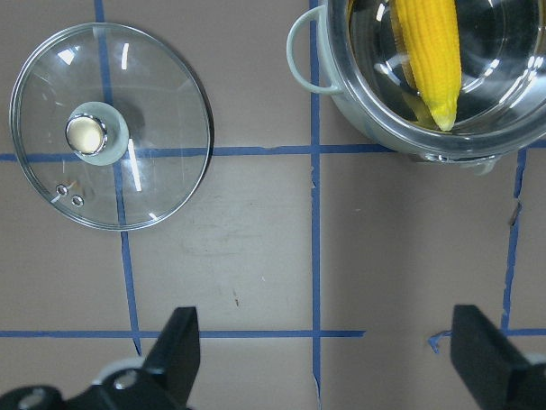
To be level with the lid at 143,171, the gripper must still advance 352 millimetres.
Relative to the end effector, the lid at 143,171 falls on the left.
